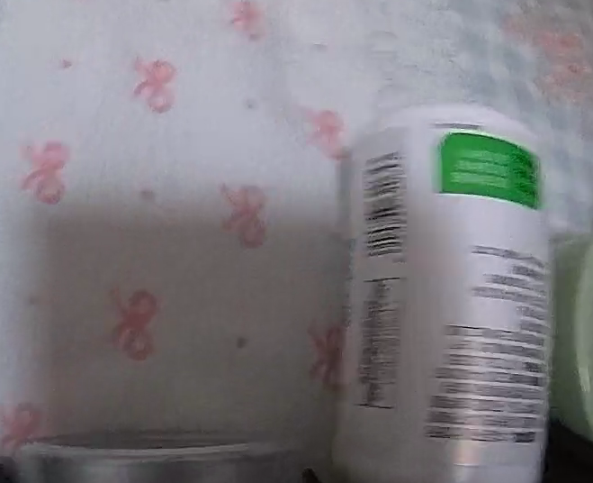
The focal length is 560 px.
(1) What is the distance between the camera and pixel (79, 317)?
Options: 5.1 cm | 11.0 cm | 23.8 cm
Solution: 11.0 cm
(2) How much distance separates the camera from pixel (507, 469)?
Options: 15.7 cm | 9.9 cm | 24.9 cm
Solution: 9.9 cm
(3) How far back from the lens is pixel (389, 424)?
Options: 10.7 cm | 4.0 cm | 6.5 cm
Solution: 10.7 cm
